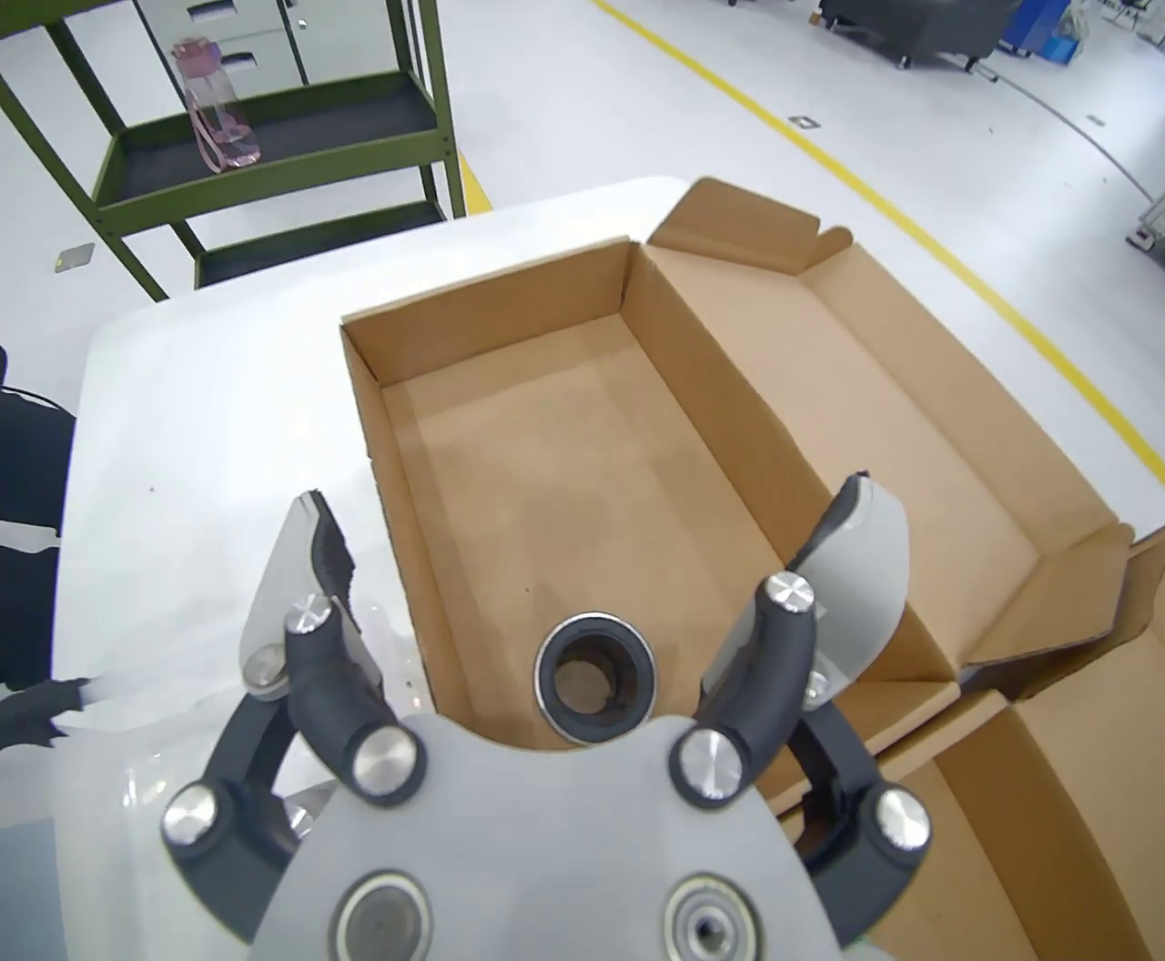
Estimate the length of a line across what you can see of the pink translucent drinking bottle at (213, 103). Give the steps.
Actual size ≈ 9.0 cm
Endpoints: (189, 113), (235, 95)
Size in pixels = √((235 − 189)² + (113 − 95)²) = 49 px
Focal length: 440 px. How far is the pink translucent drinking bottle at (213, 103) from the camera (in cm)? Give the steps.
Distance = focal length × actual size ÷ size in pixels = 440 × 9.0 ÷ 49 = 80.8 cm
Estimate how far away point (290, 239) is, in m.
1.109
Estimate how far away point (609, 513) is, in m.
0.281
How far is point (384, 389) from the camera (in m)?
0.327
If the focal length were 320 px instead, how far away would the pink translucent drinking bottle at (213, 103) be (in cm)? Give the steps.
Distance = focal length × actual size ÷ size in pixels = 320 × 9.0 ÷ 49 = 58.8 cm
